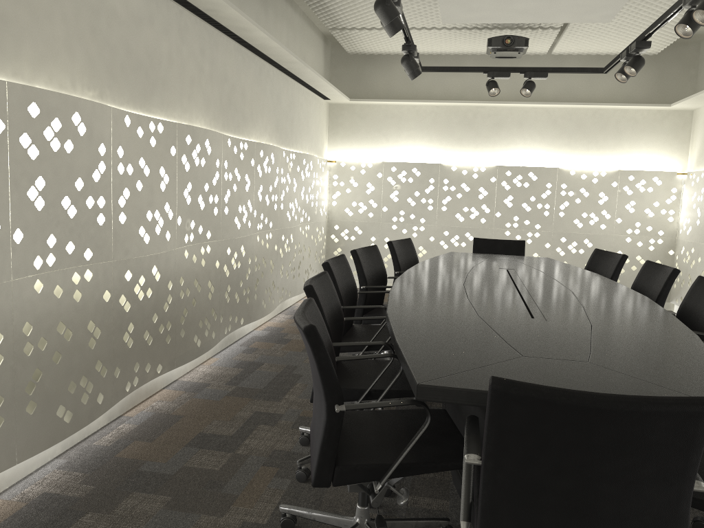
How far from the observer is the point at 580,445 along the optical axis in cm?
119

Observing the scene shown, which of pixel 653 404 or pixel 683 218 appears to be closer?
pixel 653 404

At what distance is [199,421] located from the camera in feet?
9.34

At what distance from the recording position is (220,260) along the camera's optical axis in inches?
150

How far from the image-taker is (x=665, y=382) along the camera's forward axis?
1.56m

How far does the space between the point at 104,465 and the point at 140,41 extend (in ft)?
6.19

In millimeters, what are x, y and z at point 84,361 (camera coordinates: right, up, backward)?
(-1084, -395, -2474)

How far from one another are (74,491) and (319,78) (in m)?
3.86

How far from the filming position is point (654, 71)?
6066 mm

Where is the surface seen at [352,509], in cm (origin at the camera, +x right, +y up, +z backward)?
(0, -86, -213)

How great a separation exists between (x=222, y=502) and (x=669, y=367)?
1512mm

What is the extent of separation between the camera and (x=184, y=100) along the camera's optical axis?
3.32m

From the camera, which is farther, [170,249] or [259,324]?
[259,324]

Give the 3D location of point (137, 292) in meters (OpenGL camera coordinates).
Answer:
(-1.00, -0.13, -2.84)

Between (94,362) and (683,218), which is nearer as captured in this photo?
(94,362)

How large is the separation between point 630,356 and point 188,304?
235 centimetres

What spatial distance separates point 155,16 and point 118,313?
1449 millimetres

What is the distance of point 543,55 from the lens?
6.24 meters

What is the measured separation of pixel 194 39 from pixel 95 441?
85.4 inches

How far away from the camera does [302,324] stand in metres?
1.63

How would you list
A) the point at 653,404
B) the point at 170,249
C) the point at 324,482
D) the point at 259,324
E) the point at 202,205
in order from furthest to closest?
the point at 259,324 > the point at 202,205 > the point at 170,249 > the point at 324,482 > the point at 653,404

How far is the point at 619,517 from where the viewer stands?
48.0 inches

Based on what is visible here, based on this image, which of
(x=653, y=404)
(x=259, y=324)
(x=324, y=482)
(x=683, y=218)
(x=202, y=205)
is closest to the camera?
(x=653, y=404)
